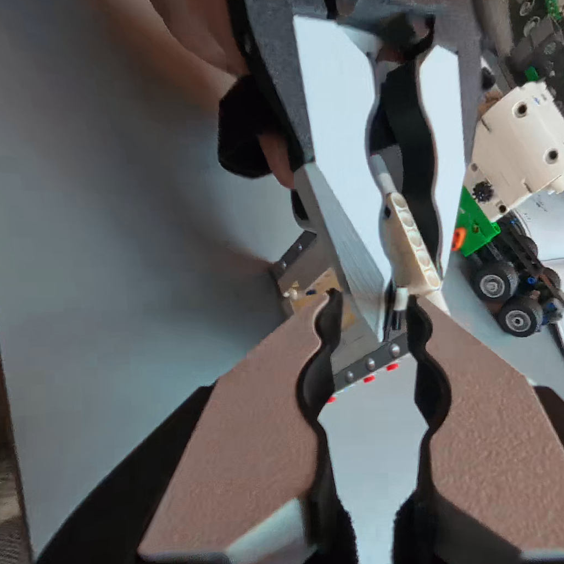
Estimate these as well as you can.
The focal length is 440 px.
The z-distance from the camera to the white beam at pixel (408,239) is 15.3 cm.
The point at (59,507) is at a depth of 15.1 cm.
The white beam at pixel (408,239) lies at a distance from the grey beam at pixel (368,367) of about 5.6 cm.
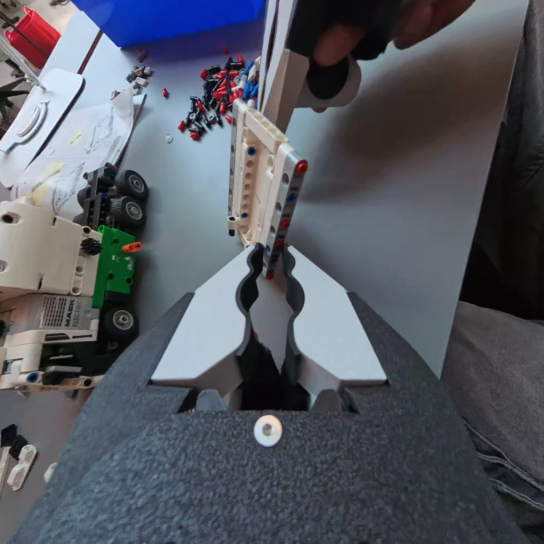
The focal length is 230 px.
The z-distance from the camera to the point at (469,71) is 15.9 cm.
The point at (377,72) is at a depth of 18.5 cm.
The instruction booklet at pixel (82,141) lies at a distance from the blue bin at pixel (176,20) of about 20.3 cm.
